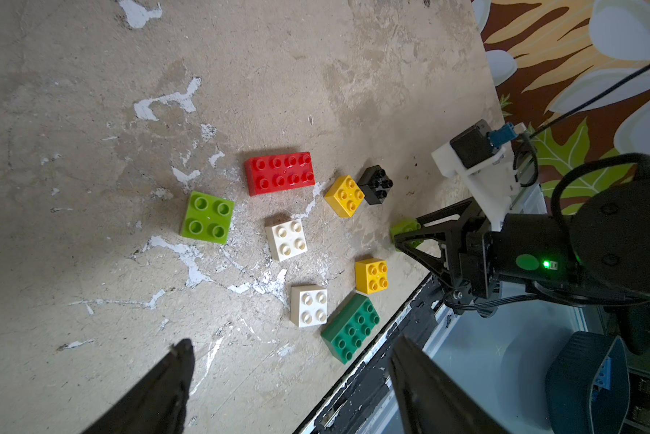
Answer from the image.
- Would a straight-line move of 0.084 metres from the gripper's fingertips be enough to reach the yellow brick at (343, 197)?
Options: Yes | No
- No
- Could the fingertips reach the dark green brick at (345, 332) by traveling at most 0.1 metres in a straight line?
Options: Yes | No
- No
